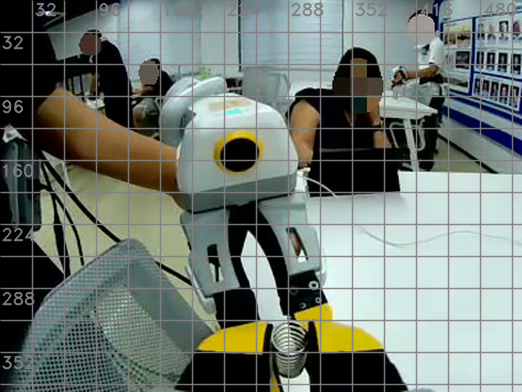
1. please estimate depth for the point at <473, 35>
2.48 m.
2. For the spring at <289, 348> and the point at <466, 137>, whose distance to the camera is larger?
The point at <466, 137>.
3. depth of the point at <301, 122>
1.05 m.
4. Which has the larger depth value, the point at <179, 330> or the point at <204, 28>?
The point at <204, 28>.
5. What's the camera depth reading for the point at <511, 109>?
2.09 m.
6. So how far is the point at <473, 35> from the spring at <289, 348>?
4.06 m.
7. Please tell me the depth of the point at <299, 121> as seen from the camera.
1.05 m.
